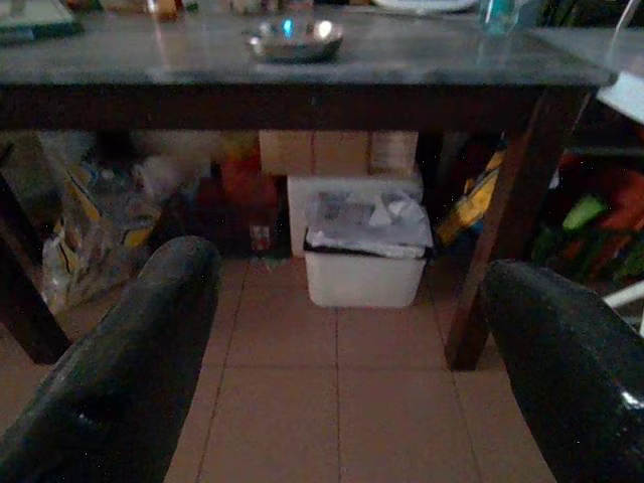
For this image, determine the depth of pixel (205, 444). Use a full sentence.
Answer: The estimated depth of pixel (205, 444) from the camera is 32.7 inches.
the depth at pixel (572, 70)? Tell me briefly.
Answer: The camera depth at pixel (572, 70) is 20.8 inches.
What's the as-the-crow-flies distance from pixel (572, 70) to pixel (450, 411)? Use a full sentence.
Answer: The real-world distance between pixel (572, 70) and pixel (450, 411) is approximately 27.4 inches.
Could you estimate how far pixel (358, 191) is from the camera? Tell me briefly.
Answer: Pixel (358, 191) appears at a camera distance of 43.0 inches.
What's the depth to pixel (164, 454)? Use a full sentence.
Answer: From the viewpoint of this photo, pixel (164, 454) is 2.8 inches away.
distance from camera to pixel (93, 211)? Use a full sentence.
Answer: As far as I can tell, pixel (93, 211) is 40.3 inches from the camera.
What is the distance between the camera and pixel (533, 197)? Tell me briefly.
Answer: Pixel (533, 197) appears at a camera distance of 25.8 inches.
